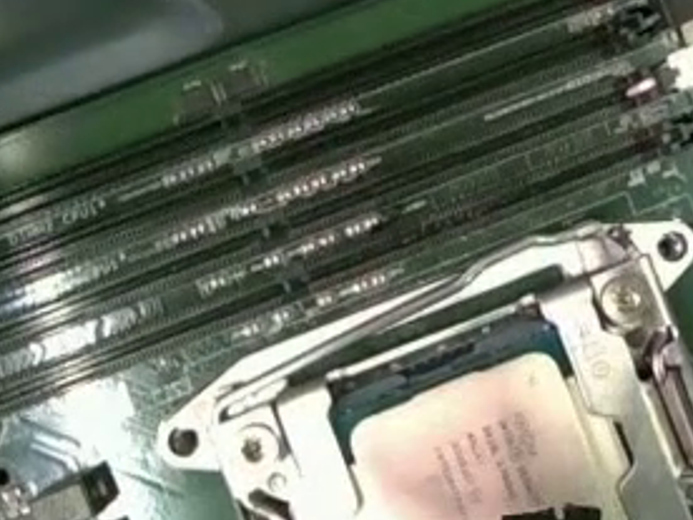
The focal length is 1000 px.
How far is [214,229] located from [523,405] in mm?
63

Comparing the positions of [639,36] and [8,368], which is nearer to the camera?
[639,36]

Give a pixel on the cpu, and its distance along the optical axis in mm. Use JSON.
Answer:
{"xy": [465, 458], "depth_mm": 174}

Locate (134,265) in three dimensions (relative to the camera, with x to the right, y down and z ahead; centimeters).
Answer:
(-3.7, 0.0, 18.4)

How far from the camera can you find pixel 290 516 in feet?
0.593

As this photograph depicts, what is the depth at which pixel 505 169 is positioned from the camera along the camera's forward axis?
177 millimetres

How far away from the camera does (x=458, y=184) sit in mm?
178

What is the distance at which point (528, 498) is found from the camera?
17.4 centimetres

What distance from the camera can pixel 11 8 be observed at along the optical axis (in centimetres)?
13.6

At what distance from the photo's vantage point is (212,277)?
183 mm

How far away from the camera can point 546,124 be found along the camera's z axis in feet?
0.576

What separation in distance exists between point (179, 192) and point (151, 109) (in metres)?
0.016

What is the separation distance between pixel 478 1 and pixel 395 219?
4.2 cm

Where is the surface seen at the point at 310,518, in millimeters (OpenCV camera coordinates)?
(-6, 44, 180)

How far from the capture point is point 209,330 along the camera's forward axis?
0.184 metres

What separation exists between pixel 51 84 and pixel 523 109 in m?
0.082
